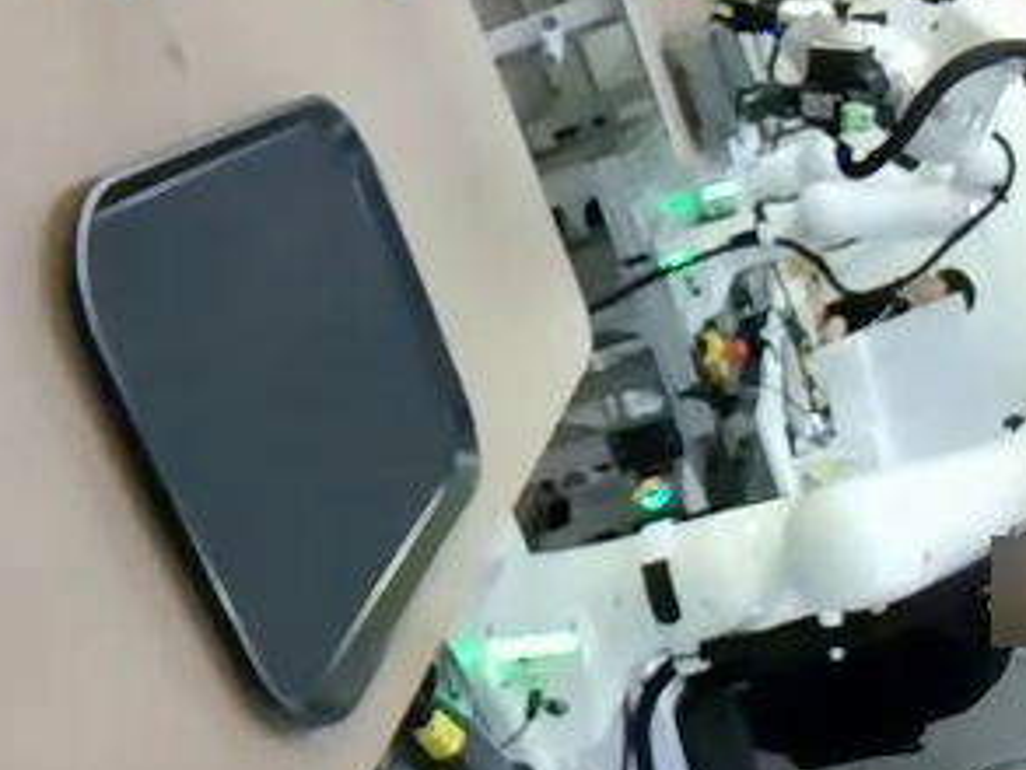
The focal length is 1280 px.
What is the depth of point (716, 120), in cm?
254.0
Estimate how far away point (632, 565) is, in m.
1.091
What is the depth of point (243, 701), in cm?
52.3
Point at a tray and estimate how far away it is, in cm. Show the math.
Position in the image: (281, 393)
Endpoints: (188, 147), (386, 656)
Apparent size = sqrt((386 - 188)^2 + (656 - 147)^2) = 546 px
Actual size ≈ 26.8 cm
Distance = focal length * actual size / apparent size = 1280 * 26.8 / 546 = 62.8 cm
